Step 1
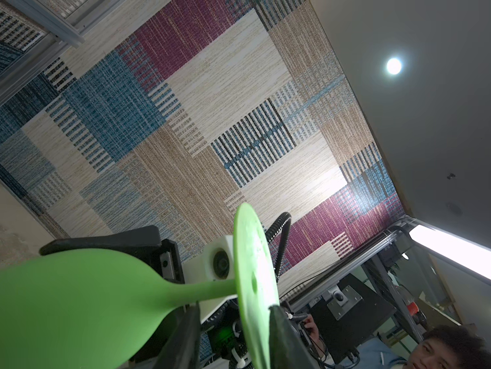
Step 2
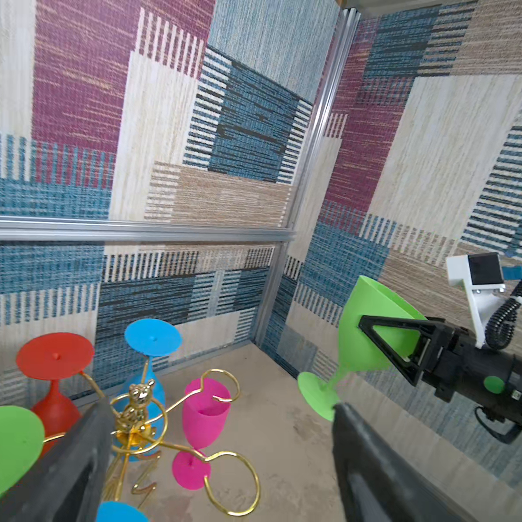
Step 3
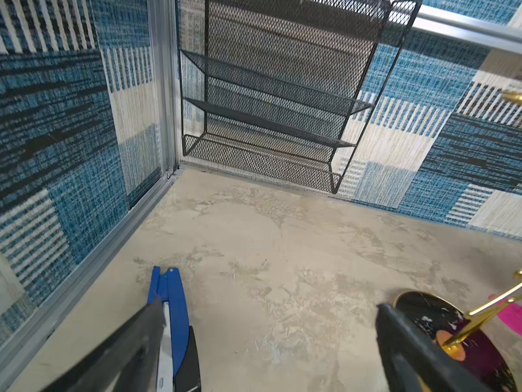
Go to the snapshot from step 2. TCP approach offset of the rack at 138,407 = 12 cm
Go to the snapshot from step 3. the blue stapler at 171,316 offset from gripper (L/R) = 11 cm left
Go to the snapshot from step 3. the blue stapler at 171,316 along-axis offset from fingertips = 11 cm
